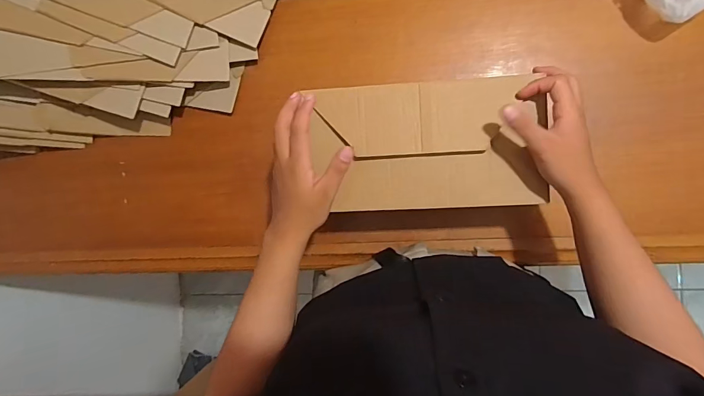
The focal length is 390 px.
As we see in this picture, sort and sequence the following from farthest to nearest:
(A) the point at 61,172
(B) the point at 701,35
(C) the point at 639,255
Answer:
(A) the point at 61,172, (B) the point at 701,35, (C) the point at 639,255

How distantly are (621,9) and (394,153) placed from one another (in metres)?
0.367

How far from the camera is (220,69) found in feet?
1.818

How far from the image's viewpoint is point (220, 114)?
1.883ft

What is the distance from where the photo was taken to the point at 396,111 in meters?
0.431

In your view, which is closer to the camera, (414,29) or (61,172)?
(414,29)

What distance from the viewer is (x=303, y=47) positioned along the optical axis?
0.556 meters

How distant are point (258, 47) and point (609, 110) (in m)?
0.483

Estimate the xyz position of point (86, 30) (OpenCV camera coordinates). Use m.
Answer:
(-0.347, -0.219, 0.514)

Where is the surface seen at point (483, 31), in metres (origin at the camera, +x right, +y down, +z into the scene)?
(0.175, -0.223, 0.524)

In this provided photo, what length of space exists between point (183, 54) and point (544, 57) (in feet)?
1.596

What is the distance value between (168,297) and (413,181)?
120.8 centimetres

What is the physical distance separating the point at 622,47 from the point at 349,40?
35.7cm

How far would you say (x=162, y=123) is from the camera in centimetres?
58.1

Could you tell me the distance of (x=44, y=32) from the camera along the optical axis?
1.670 feet

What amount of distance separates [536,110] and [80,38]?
22.65 inches

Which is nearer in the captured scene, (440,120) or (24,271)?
(440,120)

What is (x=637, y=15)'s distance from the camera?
19.85 inches

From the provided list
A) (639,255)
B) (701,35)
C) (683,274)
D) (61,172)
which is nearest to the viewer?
(639,255)

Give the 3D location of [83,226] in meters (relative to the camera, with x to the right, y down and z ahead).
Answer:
(-0.432, 0.046, 0.633)

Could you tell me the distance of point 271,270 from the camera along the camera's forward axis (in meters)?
0.406

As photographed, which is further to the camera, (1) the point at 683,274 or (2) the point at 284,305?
(1) the point at 683,274

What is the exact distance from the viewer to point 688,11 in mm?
457
